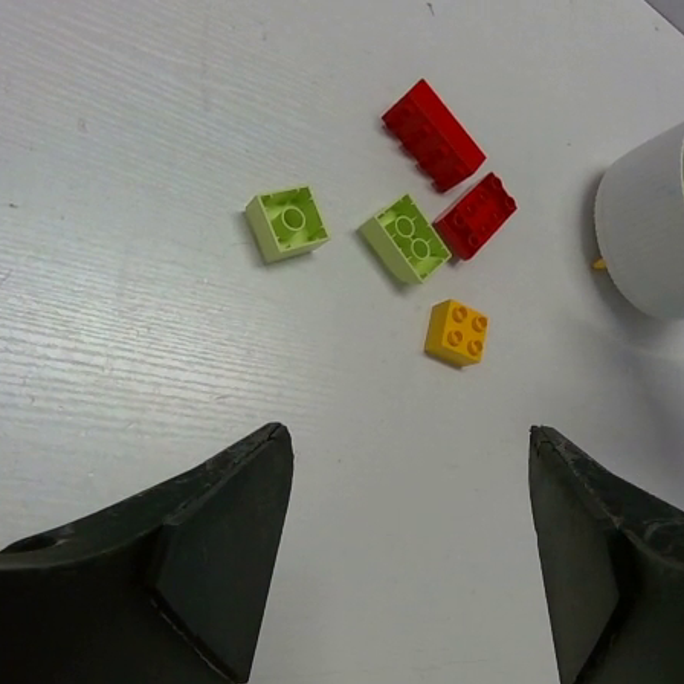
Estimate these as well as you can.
> Sweeping a sheet leftward across the whole view, which ends up covered last: the yellow-green lego located at (x=283, y=217) or the green brick located at (x=402, y=237)?
the yellow-green lego
> Which side of the green brick located at (x=402, y=237), left or right as the camera sees it, would you poke so that it slides farther from the yellow-green lego located at (x=283, y=217)?
left
